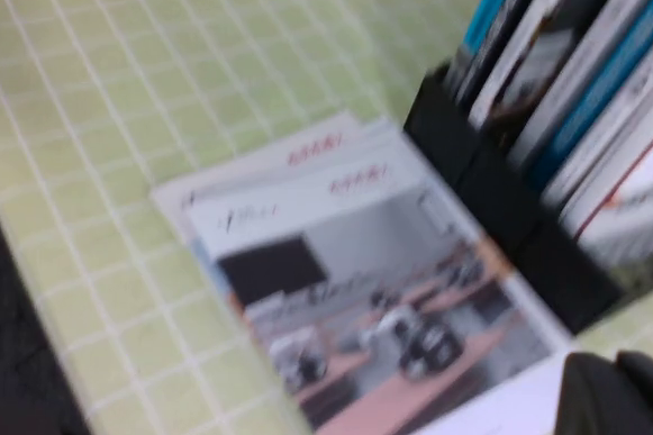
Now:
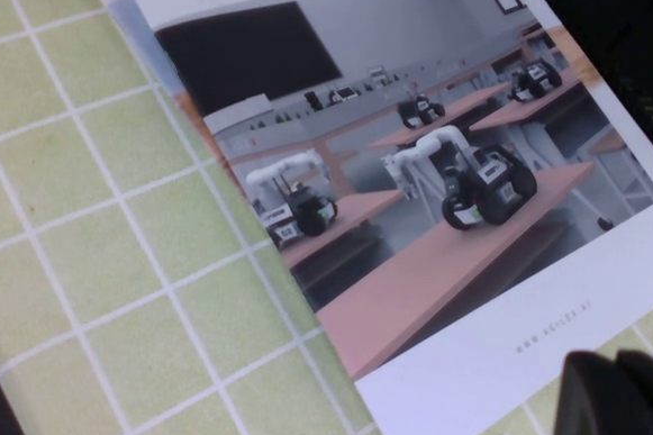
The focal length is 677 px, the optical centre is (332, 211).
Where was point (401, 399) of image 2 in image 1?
out of view
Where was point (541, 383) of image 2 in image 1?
out of view
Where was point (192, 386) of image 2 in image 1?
out of view
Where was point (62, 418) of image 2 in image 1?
out of view
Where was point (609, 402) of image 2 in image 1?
on the gripper
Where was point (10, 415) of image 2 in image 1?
out of view
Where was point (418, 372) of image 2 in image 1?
out of view
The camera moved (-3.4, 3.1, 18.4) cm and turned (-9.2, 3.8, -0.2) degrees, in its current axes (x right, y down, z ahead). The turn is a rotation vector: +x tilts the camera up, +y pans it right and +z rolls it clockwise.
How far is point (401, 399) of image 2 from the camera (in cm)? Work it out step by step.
In image 1: out of view, so can't triangulate
Depth by eye ≈ 29.5 cm
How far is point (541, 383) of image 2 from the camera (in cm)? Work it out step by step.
In image 1: out of view, so can't triangulate
Depth by eye ≈ 32.0 cm
